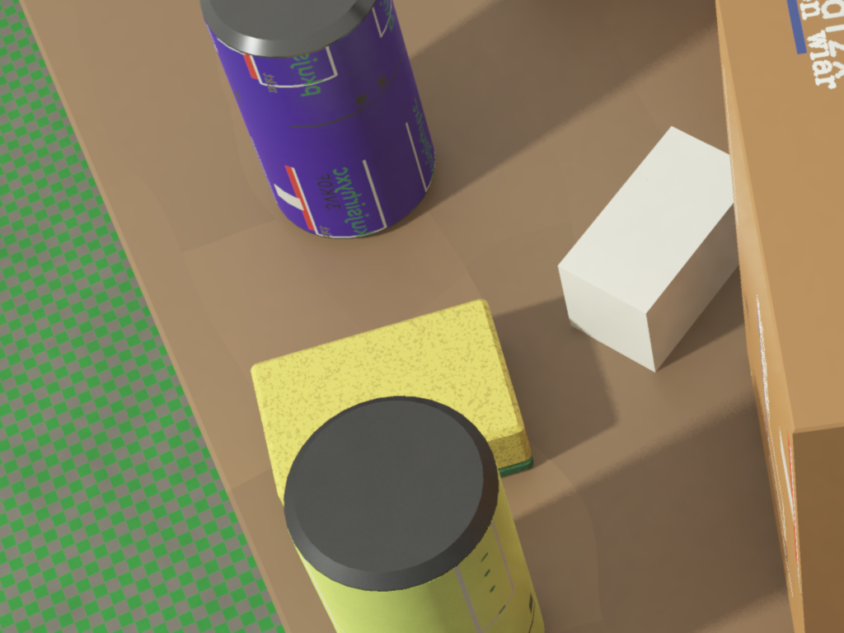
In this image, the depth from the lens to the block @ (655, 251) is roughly 797 mm.
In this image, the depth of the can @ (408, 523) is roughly 664 mm.
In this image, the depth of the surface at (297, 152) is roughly 822 mm.
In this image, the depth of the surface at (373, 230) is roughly 865 mm.
